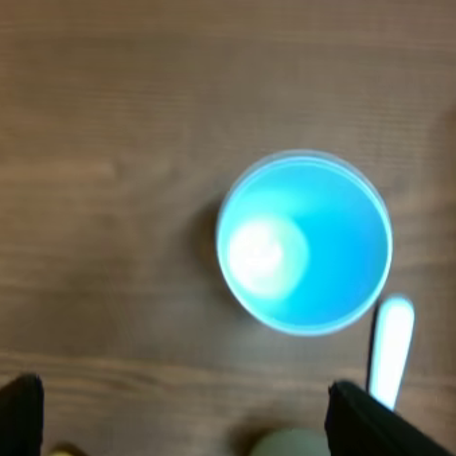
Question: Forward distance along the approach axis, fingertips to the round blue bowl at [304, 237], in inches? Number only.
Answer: 6.6

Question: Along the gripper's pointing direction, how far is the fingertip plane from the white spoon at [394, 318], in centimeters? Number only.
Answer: 14.6

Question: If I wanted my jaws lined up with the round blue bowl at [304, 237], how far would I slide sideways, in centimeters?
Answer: 7.0 right

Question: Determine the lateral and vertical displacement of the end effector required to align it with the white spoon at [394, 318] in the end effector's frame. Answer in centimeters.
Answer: 12.5 right, 8.6 down

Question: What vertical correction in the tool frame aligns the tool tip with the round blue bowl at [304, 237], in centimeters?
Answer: 4.2 down

